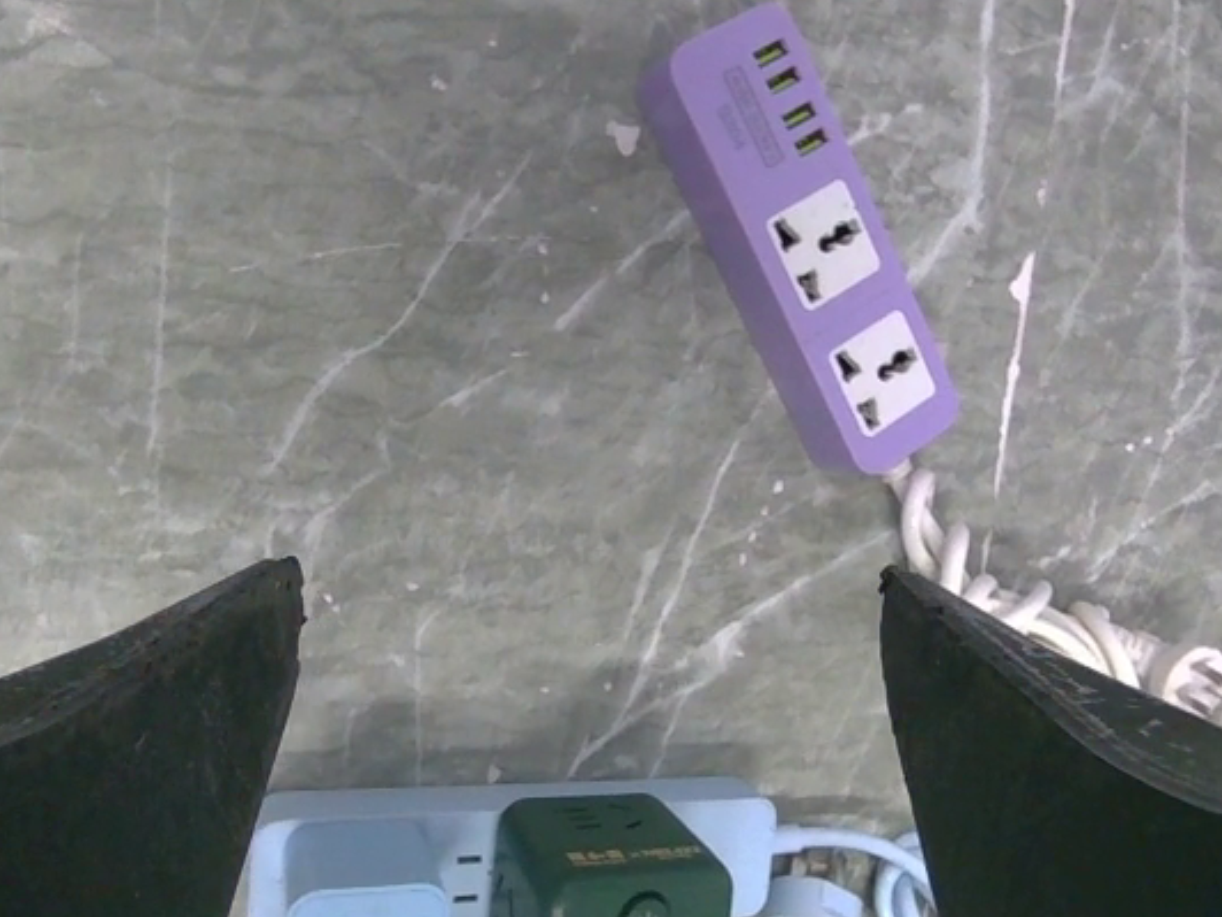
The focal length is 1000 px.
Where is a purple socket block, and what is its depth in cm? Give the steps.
Position in the image: (729, 95)
Endpoints: (703, 35), (907, 457)
Size in the image = √((907 − 703)² + (457 − 35)²) = 469 px
Actual size ≈ 15.8 cm
Depth = focal length × actual size / size in the image = 1000 × 15.8 / 469 = 33.7 cm
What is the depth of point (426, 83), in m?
0.314
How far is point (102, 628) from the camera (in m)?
0.294
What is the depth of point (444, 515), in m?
0.327
